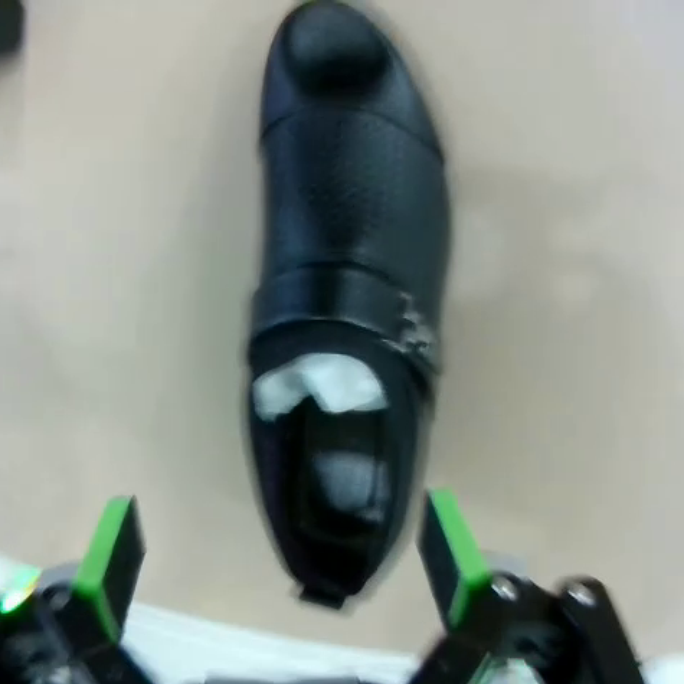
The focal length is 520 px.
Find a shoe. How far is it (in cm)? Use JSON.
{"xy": [346, 288], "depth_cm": 18.6}
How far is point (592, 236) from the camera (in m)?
0.223
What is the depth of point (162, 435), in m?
0.317
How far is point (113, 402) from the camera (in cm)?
32.2
